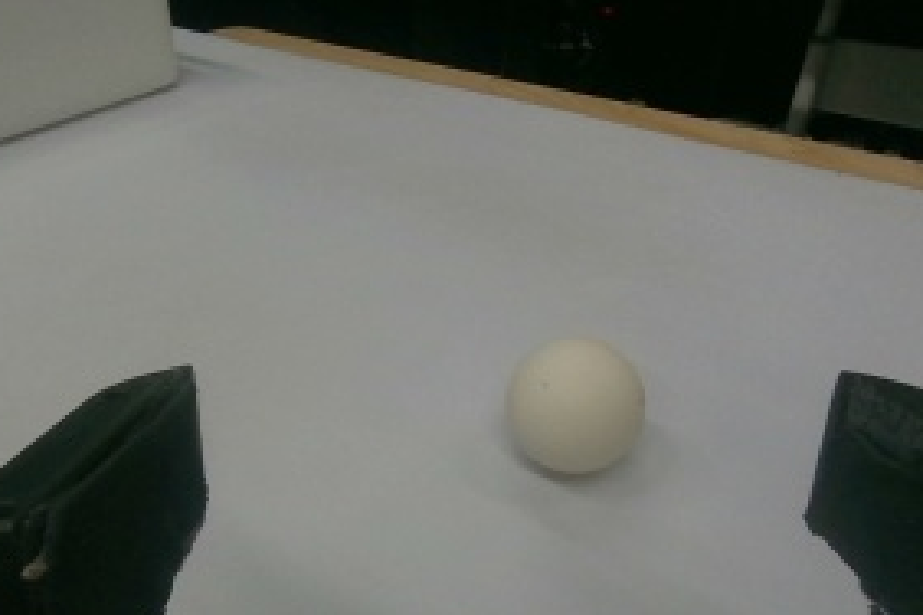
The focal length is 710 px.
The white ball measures four centimetres across.
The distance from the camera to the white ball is twenty centimetres.
